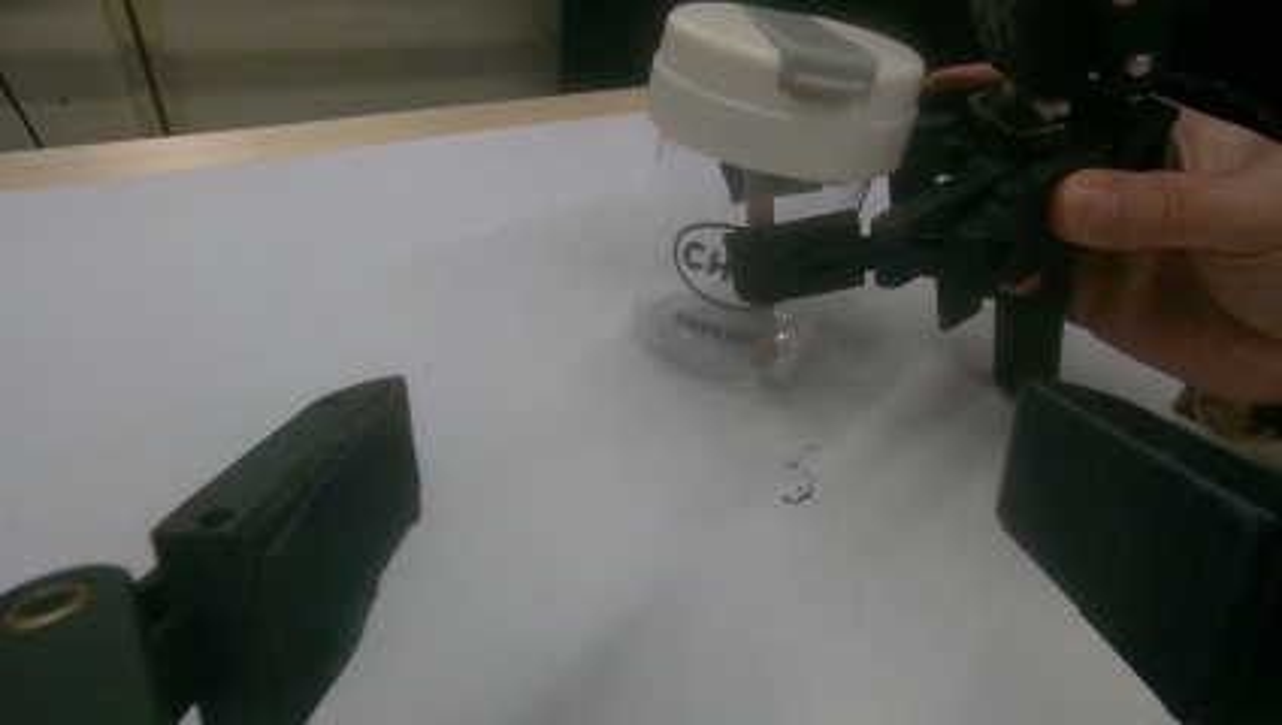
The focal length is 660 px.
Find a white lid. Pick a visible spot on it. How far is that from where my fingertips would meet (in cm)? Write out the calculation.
Where the fingertips would meet: pixel (697, 406), depth ≈ 11.4 cm
White lid: pixel (784, 89), depth ≈ 17.0 cm
Ahead = object depth − fingertip depth = 17.0 − 11.4 = 5.6 cm
Right of the fingertips ≈ 2.8 cm
Down from the fingertips ≈ -7.9 cm
Total distance = √(ahead² + right² + down²) = √(5.6² + 2.8² + (-7.9)²) = 10.1 cm
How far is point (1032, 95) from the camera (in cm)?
18.5
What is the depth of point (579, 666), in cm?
15.4
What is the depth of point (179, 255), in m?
0.259
